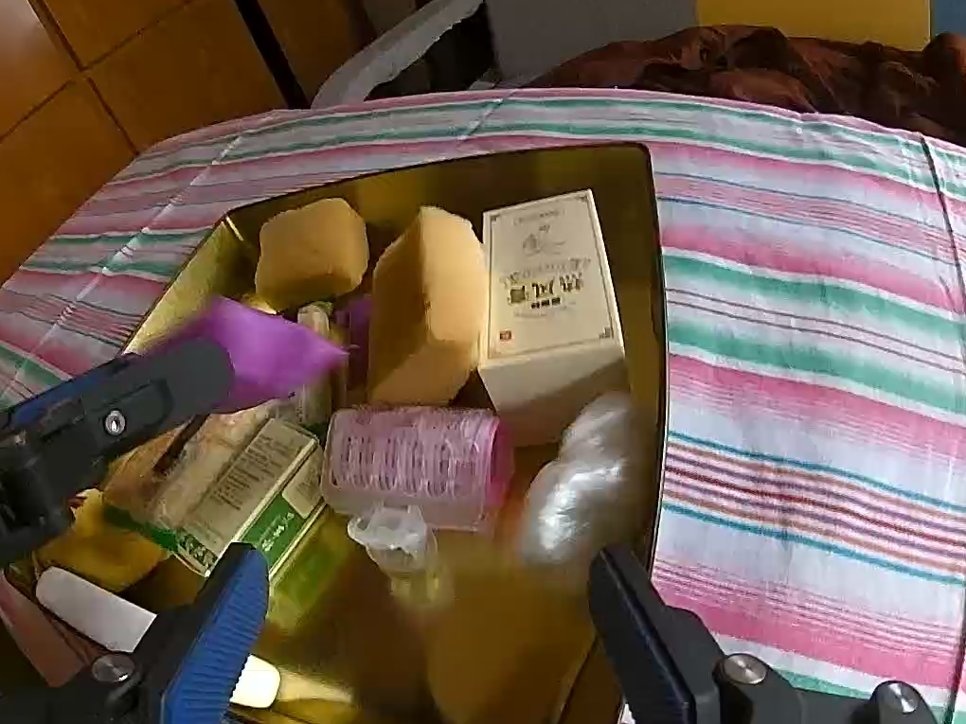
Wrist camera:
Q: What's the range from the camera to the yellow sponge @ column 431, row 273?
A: The camera is separated from the yellow sponge @ column 431, row 273 by 19.5 centimetres.
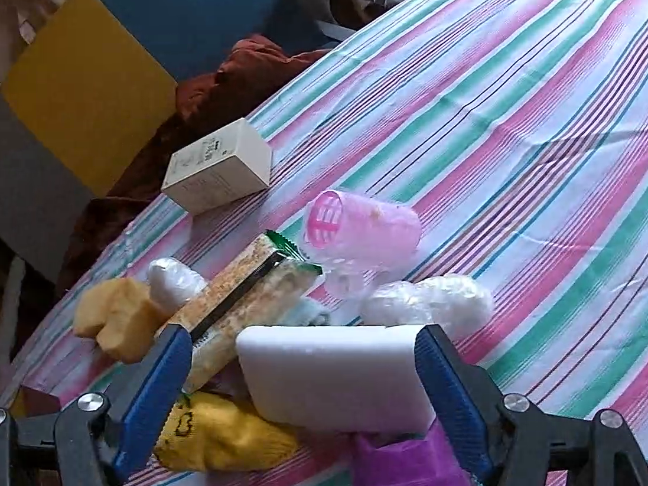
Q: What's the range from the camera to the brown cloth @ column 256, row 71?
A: The camera is separated from the brown cloth @ column 256, row 71 by 43.7 centimetres.
